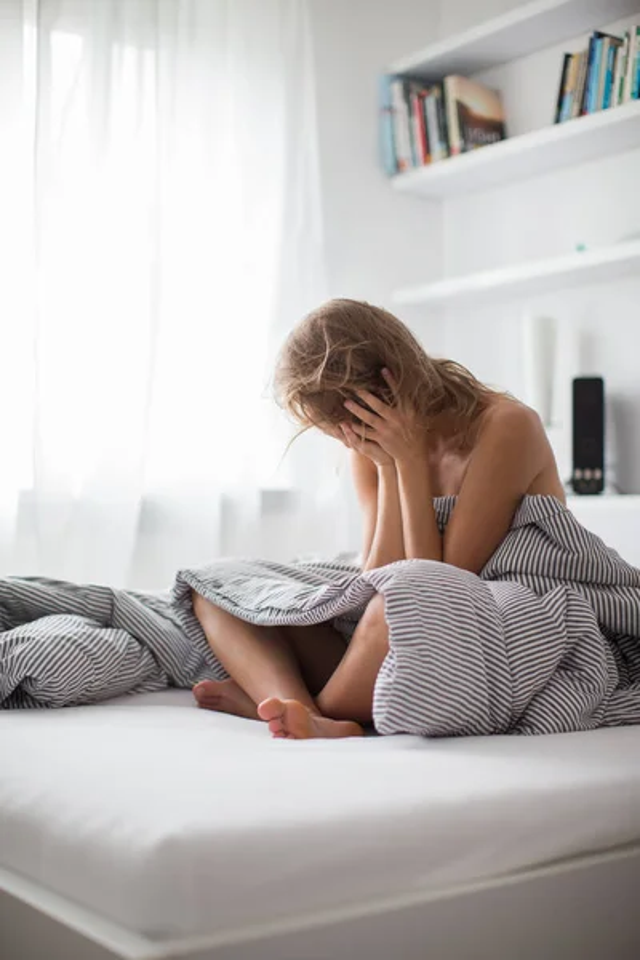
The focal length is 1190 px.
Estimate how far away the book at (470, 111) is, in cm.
316.0
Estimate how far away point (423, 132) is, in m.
3.238
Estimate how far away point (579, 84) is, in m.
2.859
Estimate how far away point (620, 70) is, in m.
2.762
